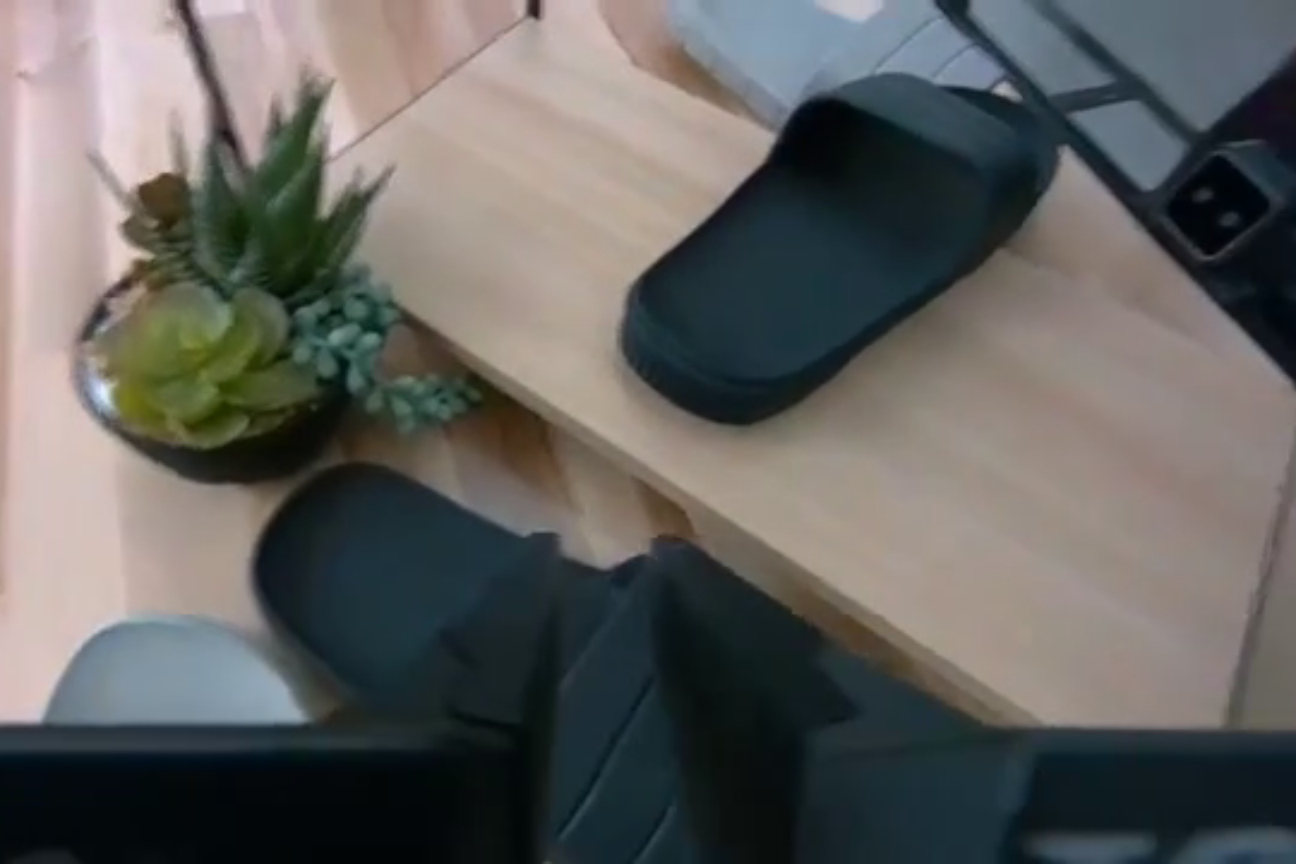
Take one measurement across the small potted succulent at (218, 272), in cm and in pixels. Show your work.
Actual size ≈ 11.2 cm
Endpoints: (83, 328), (368, 212)
Apparent size = √((368 - 83)² + (328 - 212)²) = 308 px
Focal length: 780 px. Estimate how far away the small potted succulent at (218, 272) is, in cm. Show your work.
Distance from the camera = focal length · actual size / apparent size = 780 · 11.2 / 308 = 28.4 cm
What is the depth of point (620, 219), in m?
0.35
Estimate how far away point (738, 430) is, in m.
0.30
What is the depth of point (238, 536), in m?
0.31
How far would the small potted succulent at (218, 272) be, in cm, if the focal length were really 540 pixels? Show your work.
Distance from the camera = focal length · actual size / apparent size = 540 · 11.2 / 308 = 19.6 cm
